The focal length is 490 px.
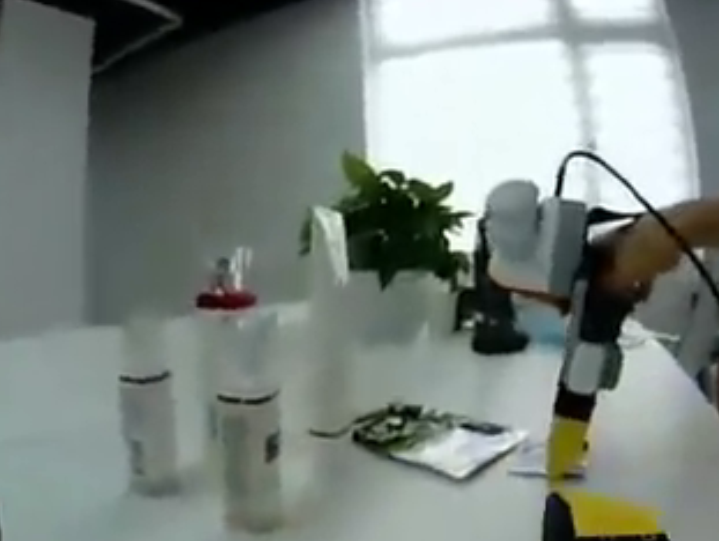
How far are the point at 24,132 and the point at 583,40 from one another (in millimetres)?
3050

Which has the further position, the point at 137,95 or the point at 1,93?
the point at 137,95

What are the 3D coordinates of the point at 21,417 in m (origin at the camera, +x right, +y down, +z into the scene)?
(-0.333, 0.151, 0.390)

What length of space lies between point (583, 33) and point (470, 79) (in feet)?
2.215

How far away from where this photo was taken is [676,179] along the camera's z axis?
1953mm

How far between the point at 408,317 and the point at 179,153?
2588 millimetres

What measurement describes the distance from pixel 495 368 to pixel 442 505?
40.9cm

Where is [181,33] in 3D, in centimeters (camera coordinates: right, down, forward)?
(-120.3, -172.0, 304.4)

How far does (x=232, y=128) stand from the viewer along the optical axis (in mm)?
2857

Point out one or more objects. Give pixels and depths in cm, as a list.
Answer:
- upright bottles [248, 426]: 25.3 cm

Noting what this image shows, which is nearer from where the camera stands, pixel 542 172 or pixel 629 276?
pixel 629 276

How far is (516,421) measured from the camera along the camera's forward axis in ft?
1.457

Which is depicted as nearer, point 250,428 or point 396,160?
point 250,428

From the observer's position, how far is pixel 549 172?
2210 millimetres

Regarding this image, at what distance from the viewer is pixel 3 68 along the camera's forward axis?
2038 mm

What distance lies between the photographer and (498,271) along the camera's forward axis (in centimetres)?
34.9

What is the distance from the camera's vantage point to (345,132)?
2.556 m

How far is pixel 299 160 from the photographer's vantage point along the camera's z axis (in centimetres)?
266.5
